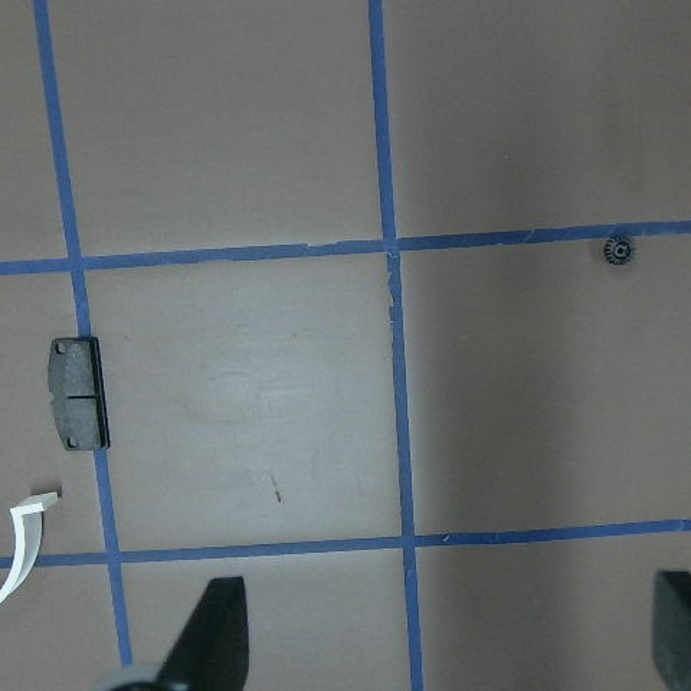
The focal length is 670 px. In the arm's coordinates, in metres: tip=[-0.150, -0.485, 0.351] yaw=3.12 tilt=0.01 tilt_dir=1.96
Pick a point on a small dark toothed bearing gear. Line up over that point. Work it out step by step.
Small dark toothed bearing gear: pixel (618, 248)
Going straight down, the gripper lands at: (411, 364)
Error right in the image: about 0.156 m
Error up in the image: about 0.084 m
Image right, in the arm's axes = (cos(yaw), sin(yaw)) = (cos(3.12), sin(3.12)) = (-1.000, 0.022)
Image up, in the arm's axes = (-sin(yaw), cos(yaw)) = (-0.022, -1.000)
Move = error right * image right + error up * image up = 0.156 * (-1.000, 0.022) + 0.084 * (-0.022, -1.000) = (-0.158, -0.081) m
Goal = tip + move = (-0.150, -0.485) + (-0.158, -0.081) = (-0.308, -0.566) m
Length of the move = sqrt((-0.158)^2 + (-0.081)^2) = 0.178 m
Lined up before the move (within 0.02 m)? 0.178 >= 0.02, so no
